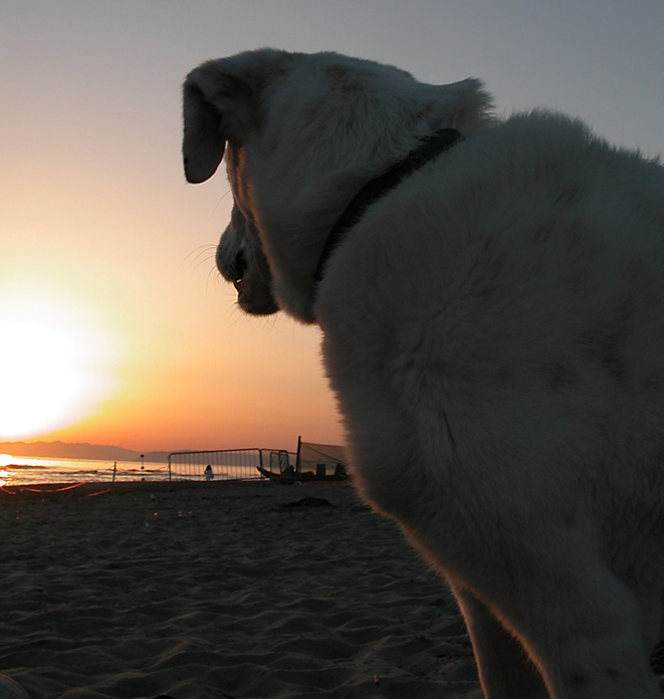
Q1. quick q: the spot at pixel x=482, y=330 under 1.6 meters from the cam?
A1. yes

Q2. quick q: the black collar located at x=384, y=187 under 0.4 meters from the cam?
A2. no

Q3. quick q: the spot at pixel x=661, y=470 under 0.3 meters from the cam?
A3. no

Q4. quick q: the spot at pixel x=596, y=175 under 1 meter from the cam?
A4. yes

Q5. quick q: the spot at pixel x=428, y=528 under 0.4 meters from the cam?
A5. no

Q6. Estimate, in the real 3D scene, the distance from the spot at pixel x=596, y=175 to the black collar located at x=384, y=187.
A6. 170 millimeters

